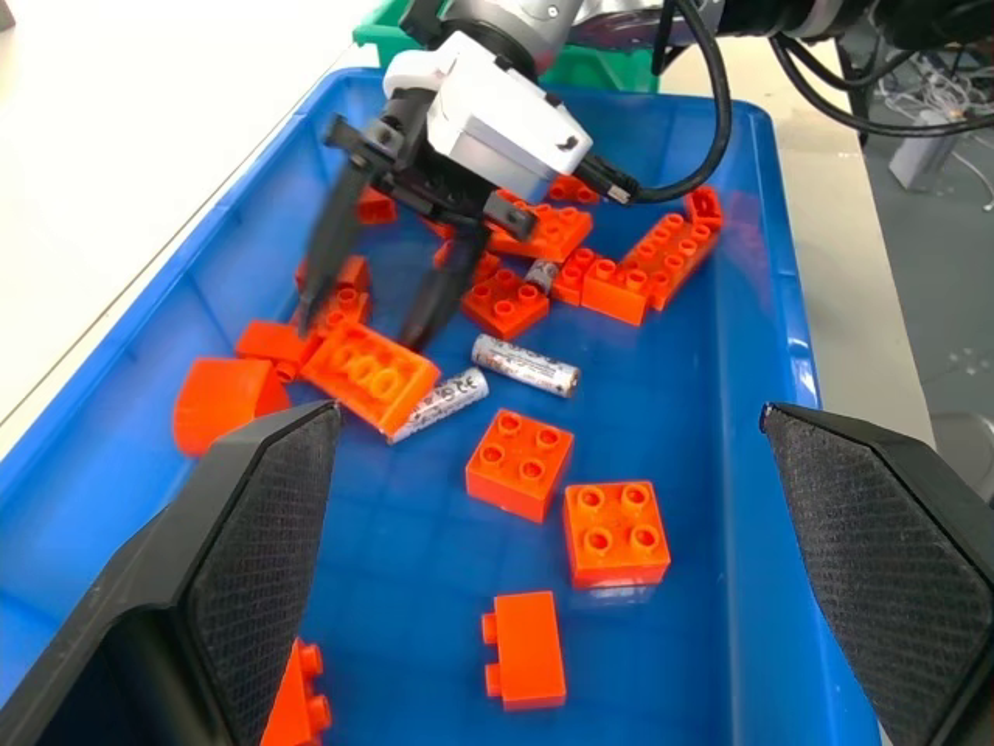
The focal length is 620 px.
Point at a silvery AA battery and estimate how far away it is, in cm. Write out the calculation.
Pixel: (505, 358)
Edge pixels: (472, 347), (576, 385)
Span in pixels = sqrt((576 - 472)**2 + (385 - 347)**2) = 111 px
True span ~ 4.6 cm
Distance = focal length * true span / span in pixels = 620 * 4.6 / 111 = 25.7 cm
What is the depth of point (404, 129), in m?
0.216
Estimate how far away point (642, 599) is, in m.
0.201
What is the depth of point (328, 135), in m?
0.221
